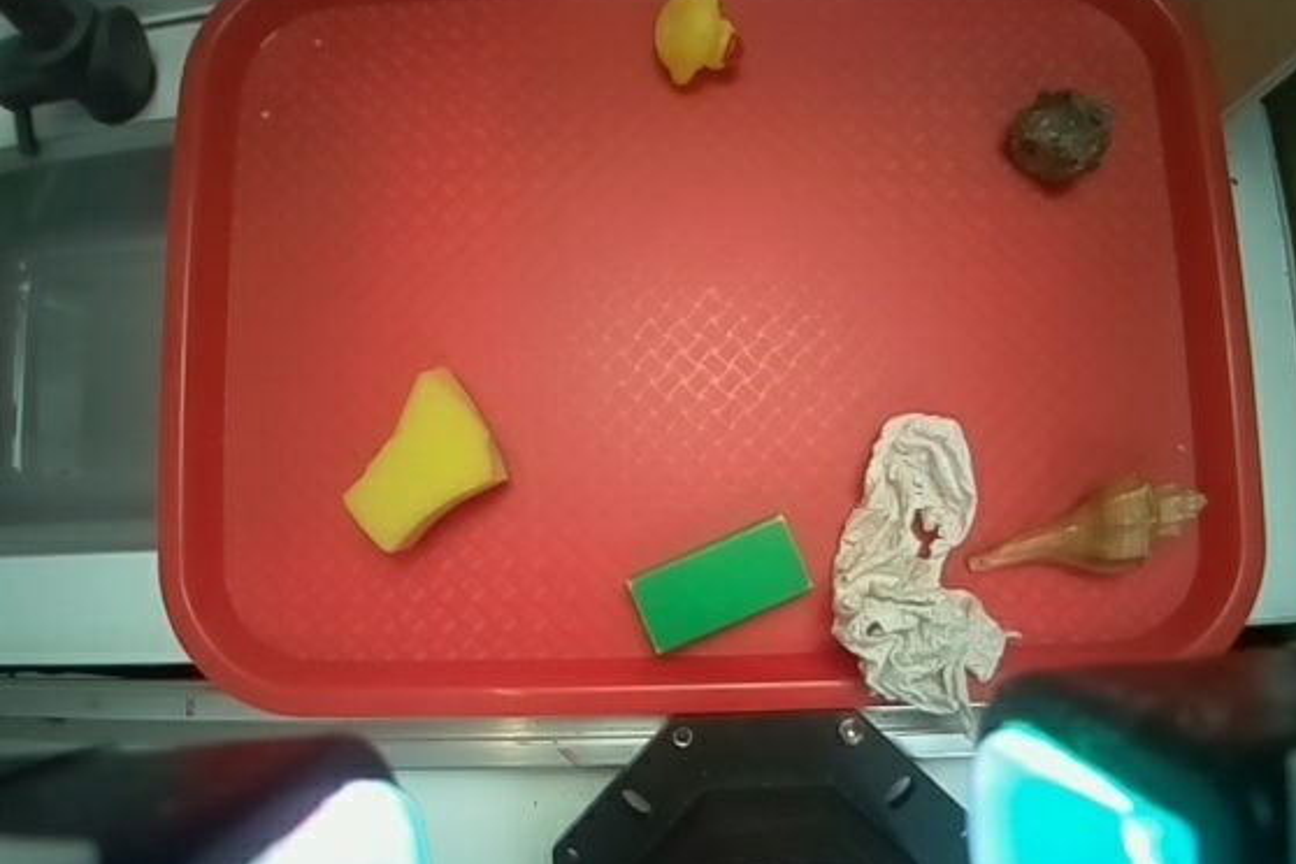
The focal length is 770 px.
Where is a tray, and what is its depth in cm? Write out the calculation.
Pixel: (231, 296)
Opposite edges: (166, 332), (1243, 332)
Apparent size = 1243 - 166 = 1077 px
True size ≈ 41.3 cm
Distance = focal length · true size / apparent size = 770 · 41.3 / 1077 = 29.5 cm
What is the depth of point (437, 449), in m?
0.277
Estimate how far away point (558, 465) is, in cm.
29.0
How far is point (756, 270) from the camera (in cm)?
29.4
